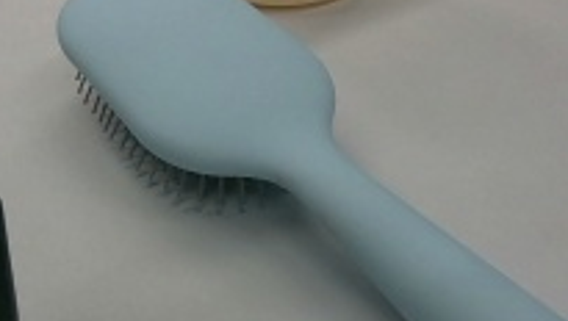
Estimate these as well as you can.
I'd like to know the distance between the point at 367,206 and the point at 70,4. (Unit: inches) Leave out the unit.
5.6
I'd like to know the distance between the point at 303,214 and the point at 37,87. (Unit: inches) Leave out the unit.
5.3
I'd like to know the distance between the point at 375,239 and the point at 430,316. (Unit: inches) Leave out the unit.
1.0
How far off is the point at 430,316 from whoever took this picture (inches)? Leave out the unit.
6.0
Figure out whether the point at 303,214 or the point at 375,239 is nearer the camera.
point at 375,239
